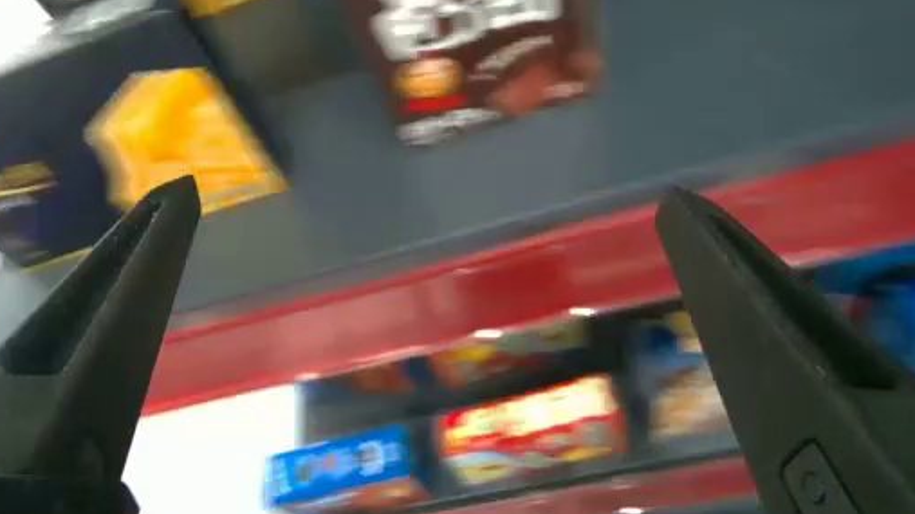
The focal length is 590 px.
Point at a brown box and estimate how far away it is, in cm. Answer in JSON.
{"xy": [461, 13], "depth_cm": 22.7}
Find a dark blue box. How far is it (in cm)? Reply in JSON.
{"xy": [74, 148], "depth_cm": 26.7}
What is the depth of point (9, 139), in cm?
25.9
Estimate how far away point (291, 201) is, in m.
0.29
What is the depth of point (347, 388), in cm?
68.8
